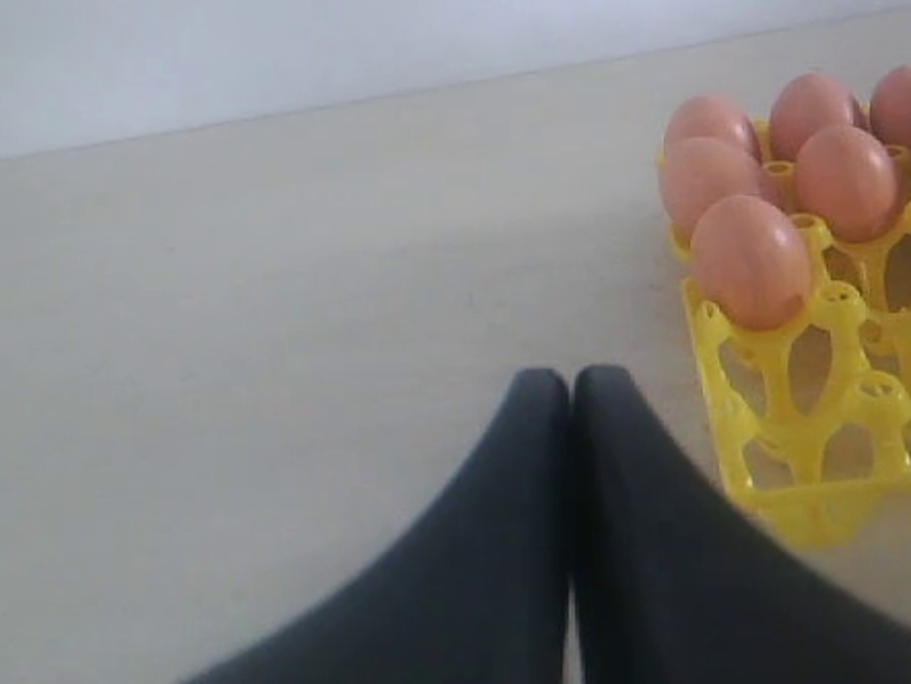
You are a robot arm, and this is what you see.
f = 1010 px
1. How wide should I open the fingers to get around the brown egg at (751, 264) in cm? Roughly is fine. Tell me briefly.
Maybe 5 centimeters.
